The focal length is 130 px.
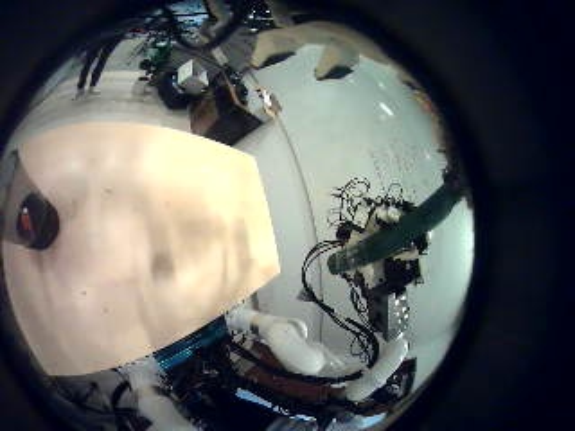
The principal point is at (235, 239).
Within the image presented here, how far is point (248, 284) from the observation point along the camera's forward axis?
1.969ft

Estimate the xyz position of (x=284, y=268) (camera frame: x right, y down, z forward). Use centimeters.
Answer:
(50.8, 29.9, 128.3)

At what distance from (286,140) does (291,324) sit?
139.1 centimetres

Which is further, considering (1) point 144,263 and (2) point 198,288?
(2) point 198,288

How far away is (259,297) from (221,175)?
1.463 meters

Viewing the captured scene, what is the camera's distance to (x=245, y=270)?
1.950 ft

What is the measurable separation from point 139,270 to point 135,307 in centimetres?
10.5

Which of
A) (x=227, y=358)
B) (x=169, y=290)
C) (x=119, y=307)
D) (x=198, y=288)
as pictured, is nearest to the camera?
(x=119, y=307)

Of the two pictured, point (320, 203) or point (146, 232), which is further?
point (320, 203)

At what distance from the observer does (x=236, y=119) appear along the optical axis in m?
1.017

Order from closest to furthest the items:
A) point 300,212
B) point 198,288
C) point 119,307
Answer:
point 119,307
point 198,288
point 300,212

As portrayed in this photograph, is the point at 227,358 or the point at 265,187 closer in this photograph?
the point at 227,358

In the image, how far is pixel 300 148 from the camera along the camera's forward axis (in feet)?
3.129

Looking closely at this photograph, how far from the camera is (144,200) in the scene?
13.31 inches

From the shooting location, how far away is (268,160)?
1.193 m

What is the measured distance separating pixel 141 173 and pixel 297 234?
1188mm

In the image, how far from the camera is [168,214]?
1.267ft

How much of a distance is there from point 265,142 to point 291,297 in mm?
1622

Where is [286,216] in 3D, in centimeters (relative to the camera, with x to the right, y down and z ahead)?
(48.5, -20.8, 118.8)

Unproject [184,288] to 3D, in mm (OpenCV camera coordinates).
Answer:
(-157, 156, 392)

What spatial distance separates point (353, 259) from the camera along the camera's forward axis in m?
0.139

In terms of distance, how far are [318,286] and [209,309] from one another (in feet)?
3.514

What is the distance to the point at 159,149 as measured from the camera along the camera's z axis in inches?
14.62
